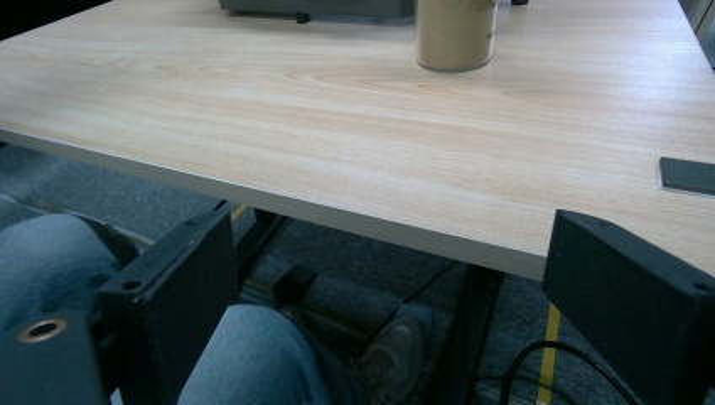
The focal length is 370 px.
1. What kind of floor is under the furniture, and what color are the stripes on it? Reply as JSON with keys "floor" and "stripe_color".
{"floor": "dark carpet", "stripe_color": "yellow"}
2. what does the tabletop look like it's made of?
Light wood or wood-grain laminate
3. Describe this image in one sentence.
A wrist or gripper camera view shows two black gripper jaws in front of a table with a tan cylindrical container and a few dark objects on it, and a person's jean-clad legs and shoe below.
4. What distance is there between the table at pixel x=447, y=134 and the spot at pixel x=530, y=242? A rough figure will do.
0.09 meters.
